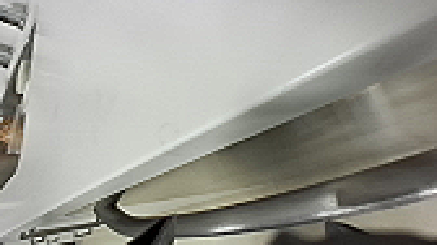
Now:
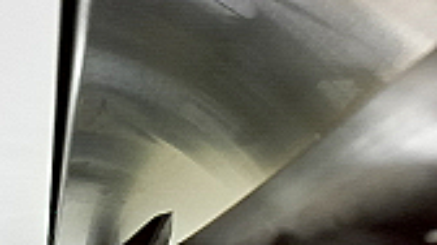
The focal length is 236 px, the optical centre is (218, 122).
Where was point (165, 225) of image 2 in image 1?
on the gripper
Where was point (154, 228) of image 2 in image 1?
on the gripper
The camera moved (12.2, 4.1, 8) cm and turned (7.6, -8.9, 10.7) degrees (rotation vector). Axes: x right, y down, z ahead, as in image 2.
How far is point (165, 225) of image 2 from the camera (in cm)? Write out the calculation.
Match in image 1: it moves with the camera, so can't triangulate
Estimated depth ≈ 10.6 cm
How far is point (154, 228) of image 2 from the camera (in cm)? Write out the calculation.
Match in image 1: it moves with the camera, so can't triangulate
Estimated depth ≈ 10.1 cm
